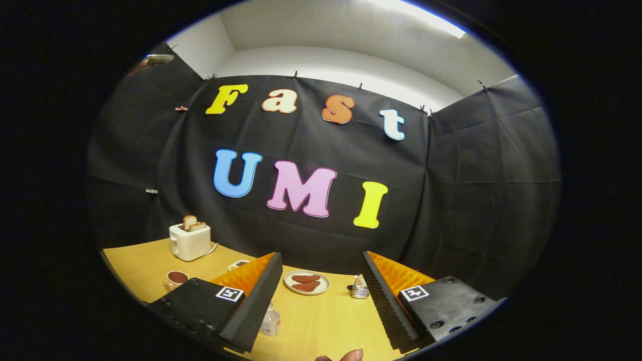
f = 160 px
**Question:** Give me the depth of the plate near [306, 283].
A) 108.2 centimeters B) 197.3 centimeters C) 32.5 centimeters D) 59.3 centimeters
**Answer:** D

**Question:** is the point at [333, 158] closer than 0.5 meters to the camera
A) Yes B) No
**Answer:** B

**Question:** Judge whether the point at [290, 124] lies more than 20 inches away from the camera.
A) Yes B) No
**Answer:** A

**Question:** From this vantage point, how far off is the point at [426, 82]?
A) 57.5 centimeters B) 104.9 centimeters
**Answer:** B

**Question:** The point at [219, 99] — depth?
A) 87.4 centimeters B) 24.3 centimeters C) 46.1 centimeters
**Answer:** A

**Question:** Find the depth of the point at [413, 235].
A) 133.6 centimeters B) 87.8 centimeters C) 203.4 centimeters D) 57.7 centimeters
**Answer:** B

